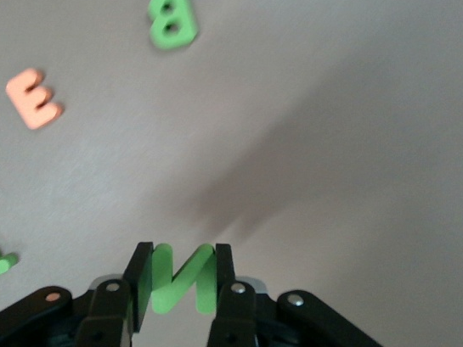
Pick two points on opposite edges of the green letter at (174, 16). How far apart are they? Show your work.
True span ≈ 2.3 cm
Edges: (153, 22), (192, 12)
Apparent span = sqrt((192 - 153)^2 + (22 - 12)^2) = 40 px
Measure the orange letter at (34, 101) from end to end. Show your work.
True span ≈ 3.3 cm
Edges: (18, 73), (47, 123)
Apparent span = sqrt((47 - 18)^2 + (123 - 73)^2) = 58 px
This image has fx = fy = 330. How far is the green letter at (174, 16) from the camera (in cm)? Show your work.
Depth = focal length * true span / apparent span = 330 * 2.3 / 40 = 19.0 cm
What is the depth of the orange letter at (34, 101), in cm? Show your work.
Depth = focal length * true span / apparent span = 330 * 3.3 / 58 = 18.8 cm
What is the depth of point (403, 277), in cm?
21.3
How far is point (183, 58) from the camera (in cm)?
19.9
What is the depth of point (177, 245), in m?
0.213
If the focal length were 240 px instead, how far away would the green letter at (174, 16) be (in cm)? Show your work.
Depth = focal length * true span / apparent span = 240 * 2.3 / 40 = 13.8 cm
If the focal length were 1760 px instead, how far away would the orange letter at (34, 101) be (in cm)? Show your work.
Depth = focal length * true span / apparent span = 1760 * 3.3 / 58 = 100.1 cm
